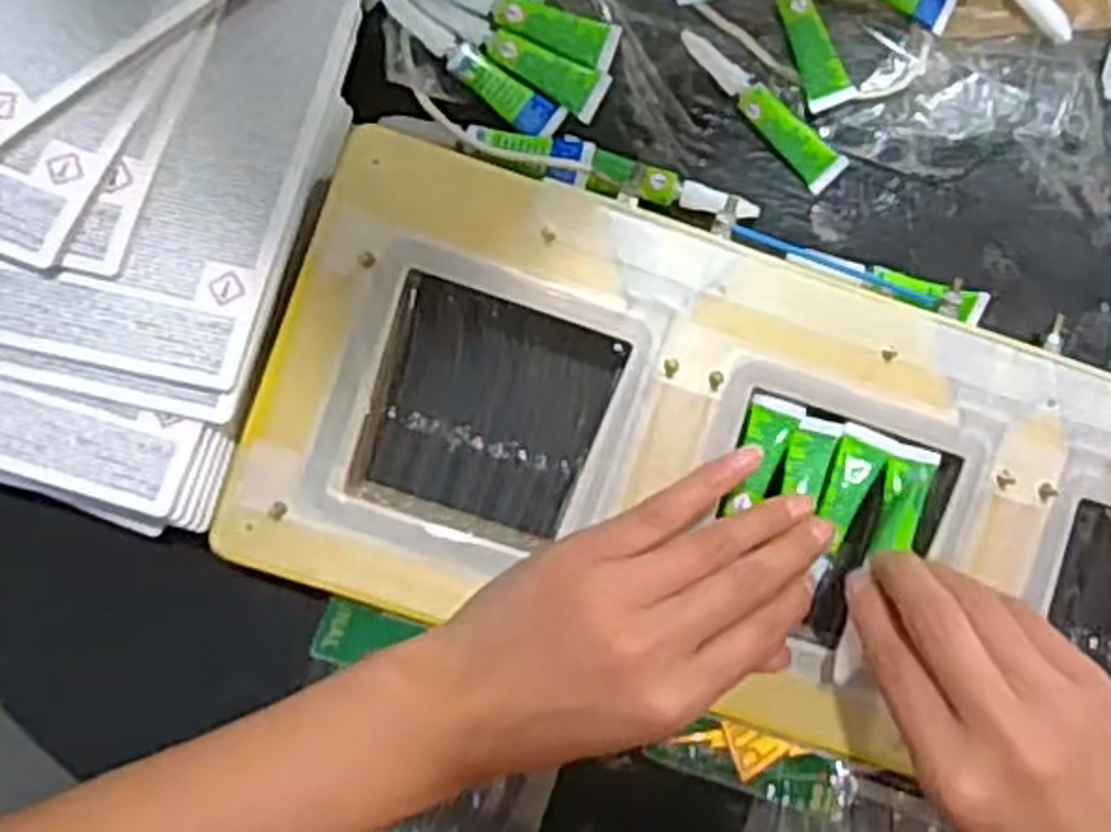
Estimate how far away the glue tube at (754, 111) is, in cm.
45.5
